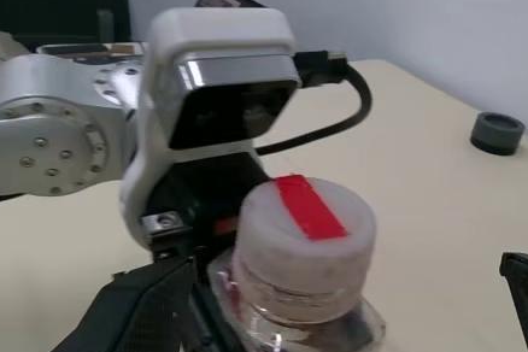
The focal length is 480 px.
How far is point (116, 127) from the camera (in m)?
0.23
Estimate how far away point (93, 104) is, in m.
0.22
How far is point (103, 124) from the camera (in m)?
0.22
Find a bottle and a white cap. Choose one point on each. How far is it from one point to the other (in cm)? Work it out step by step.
Bottle: at (291, 280), depth ≈ 13.2 cm
White cap: at (323, 270), depth ≈ 13.0 cm
Gap in the image plane ≈ 0.9 cm
Depth gap = 13.2 - 13.0 = 0.2 cm
Distance = sqrt(gap in the image plane^2 + depth gap^2) = sqrt(0.9^2 + 0.2^2) = 0.9 cm
